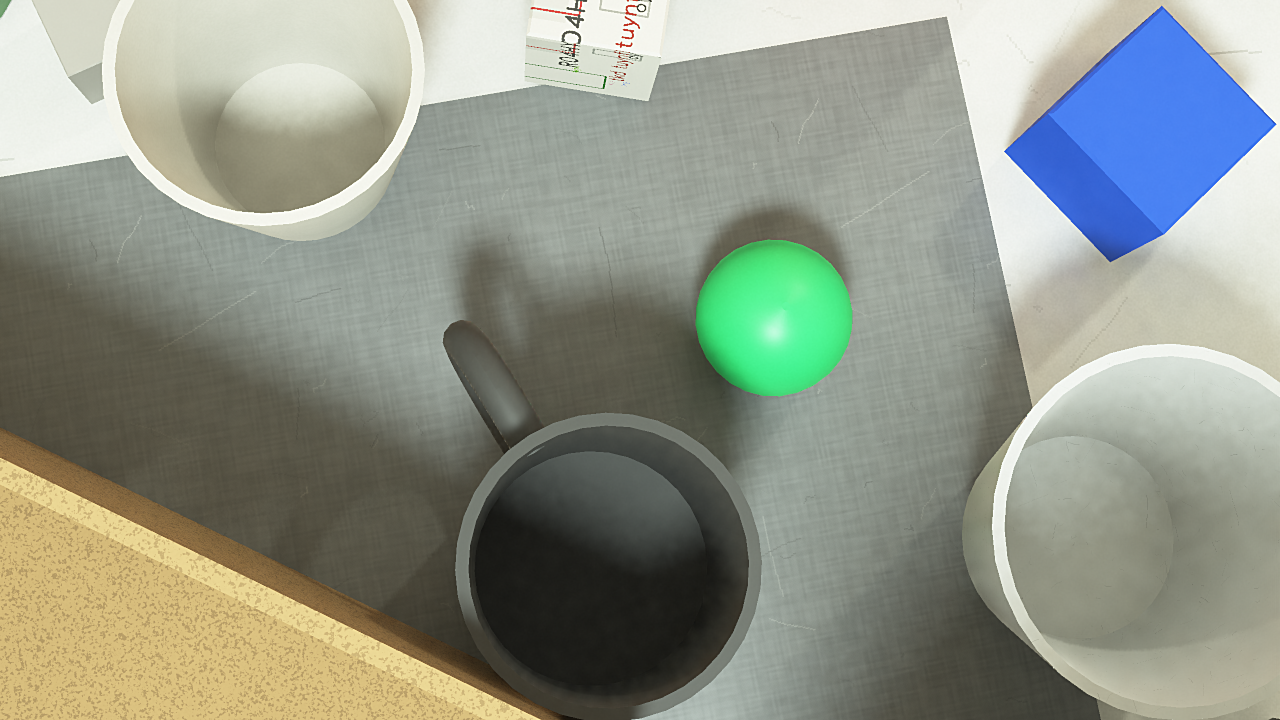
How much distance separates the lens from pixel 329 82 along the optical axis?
0.504m

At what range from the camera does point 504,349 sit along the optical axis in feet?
1.651

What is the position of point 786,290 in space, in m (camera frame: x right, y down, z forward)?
(0.038, -0.018, 0.468)

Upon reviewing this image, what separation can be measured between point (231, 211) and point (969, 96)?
22.2 cm

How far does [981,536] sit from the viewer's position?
45.2 cm

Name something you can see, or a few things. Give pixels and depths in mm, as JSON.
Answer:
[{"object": "ball", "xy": [774, 317], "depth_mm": 467}, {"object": "mug", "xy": [599, 553], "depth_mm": 494}]

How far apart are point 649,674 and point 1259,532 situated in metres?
0.164

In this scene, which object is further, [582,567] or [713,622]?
[582,567]

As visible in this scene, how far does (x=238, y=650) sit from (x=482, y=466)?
0.272 feet

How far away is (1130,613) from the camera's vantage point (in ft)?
1.652

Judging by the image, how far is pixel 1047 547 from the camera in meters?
0.504

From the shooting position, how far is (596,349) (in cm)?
50.5

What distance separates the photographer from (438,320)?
1.649 ft

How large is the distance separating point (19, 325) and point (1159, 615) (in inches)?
12.84

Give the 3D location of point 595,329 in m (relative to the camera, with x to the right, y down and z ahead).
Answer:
(-0.013, -0.009, 0.506)

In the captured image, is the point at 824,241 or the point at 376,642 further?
the point at 824,241

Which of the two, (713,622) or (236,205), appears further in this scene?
(236,205)

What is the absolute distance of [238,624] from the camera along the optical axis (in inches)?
19.12
